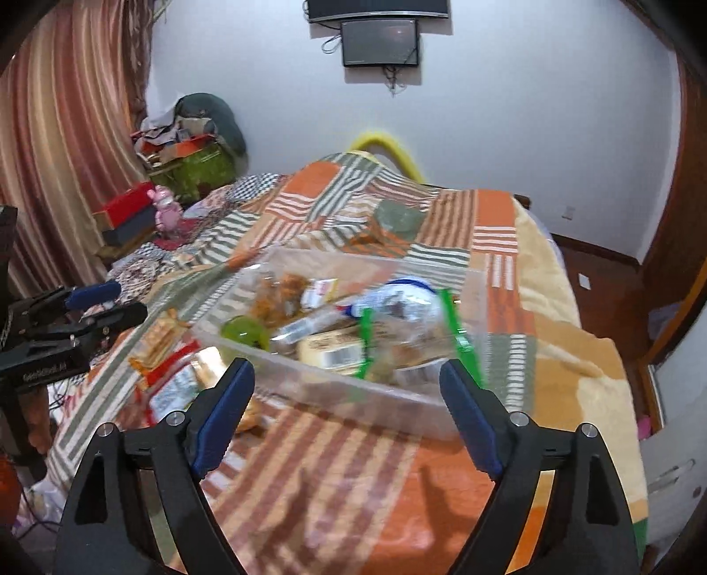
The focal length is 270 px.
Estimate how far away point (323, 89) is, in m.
1.222
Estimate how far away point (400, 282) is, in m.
0.243
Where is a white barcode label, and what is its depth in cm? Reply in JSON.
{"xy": [352, 354], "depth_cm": 23.7}
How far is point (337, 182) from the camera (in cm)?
72.9
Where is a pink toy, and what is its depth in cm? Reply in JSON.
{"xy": [168, 216], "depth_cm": 92.2}
